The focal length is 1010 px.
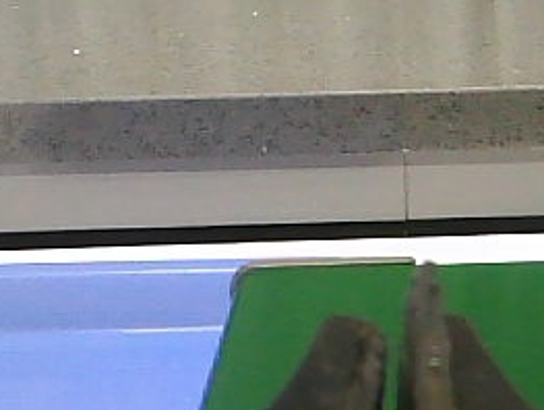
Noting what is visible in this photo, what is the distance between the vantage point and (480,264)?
437mm

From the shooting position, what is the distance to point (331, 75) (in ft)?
2.082

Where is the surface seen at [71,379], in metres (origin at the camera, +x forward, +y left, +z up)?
(0.509, 0.094, -0.083)

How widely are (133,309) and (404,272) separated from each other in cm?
16.9

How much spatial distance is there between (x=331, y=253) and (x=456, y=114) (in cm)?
11.3

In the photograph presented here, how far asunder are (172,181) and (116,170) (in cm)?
3.4

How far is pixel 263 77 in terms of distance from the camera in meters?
0.641

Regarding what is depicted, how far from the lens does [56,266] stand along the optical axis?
554 mm

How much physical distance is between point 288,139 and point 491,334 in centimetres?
25.5

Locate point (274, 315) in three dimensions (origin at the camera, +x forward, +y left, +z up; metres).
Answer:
(0.414, -0.001, -0.044)

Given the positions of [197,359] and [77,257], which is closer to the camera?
[197,359]

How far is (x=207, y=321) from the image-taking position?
538mm

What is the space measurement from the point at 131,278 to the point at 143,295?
0.035 feet

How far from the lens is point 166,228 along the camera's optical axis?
65.1 cm

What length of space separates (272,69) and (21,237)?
188 millimetres

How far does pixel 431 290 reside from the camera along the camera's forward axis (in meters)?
0.124

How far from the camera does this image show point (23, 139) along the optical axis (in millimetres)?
636

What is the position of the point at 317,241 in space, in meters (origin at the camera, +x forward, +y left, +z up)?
(0.638, -0.028, -0.023)

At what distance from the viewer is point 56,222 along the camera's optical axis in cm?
65.9
